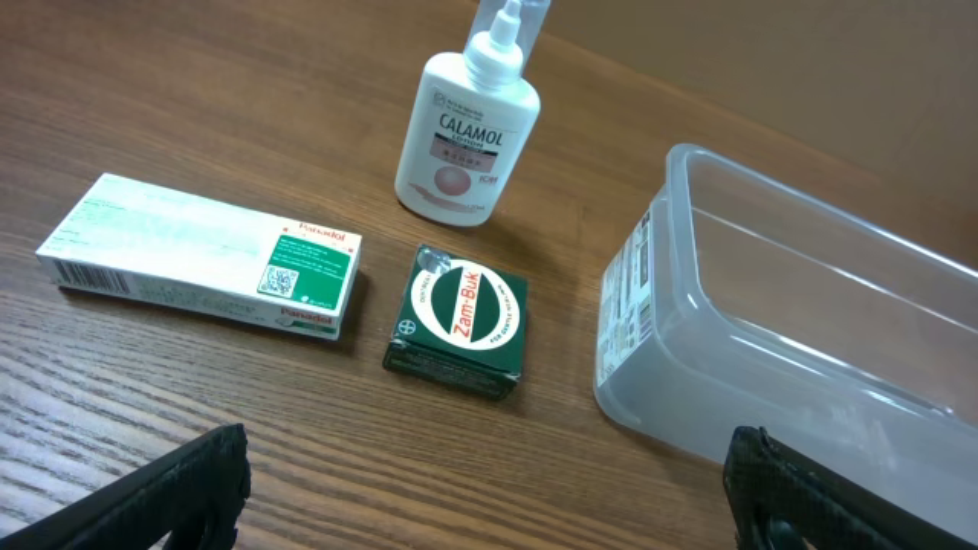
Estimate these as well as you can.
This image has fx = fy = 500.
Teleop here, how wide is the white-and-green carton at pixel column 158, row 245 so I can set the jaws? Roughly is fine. 5 centimetres
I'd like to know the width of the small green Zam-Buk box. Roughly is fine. 6 centimetres
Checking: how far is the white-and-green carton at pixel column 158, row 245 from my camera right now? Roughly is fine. 21 centimetres
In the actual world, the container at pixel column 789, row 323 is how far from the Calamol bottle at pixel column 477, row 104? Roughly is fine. 26 centimetres
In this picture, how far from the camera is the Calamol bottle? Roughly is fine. 24 centimetres
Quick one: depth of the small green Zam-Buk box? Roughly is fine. 23 centimetres
